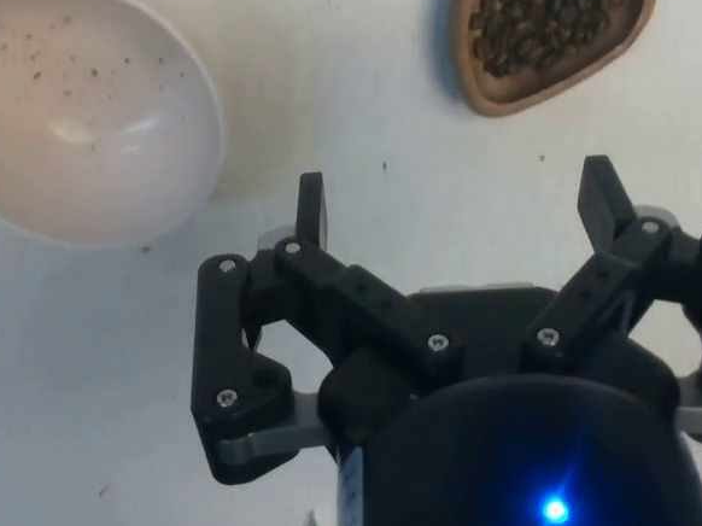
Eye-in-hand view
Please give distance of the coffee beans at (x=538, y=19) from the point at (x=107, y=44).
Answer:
Measured in 3D, the distance from the coffee beans at (x=538, y=19) to the point at (x=107, y=44) is 20.0 centimetres.
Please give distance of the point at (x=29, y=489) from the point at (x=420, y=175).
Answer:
Measured in 3D, the distance from the point at (x=29, y=489) to the point at (x=420, y=175) is 35.8 centimetres.
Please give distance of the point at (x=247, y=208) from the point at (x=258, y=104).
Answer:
Measured in 3D, the distance from the point at (x=247, y=208) to the point at (x=258, y=104) is 6.1 centimetres.
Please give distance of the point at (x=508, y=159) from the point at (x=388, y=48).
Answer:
Measured in 3D, the distance from the point at (x=508, y=159) to the point at (x=388, y=48) is 9.3 centimetres.
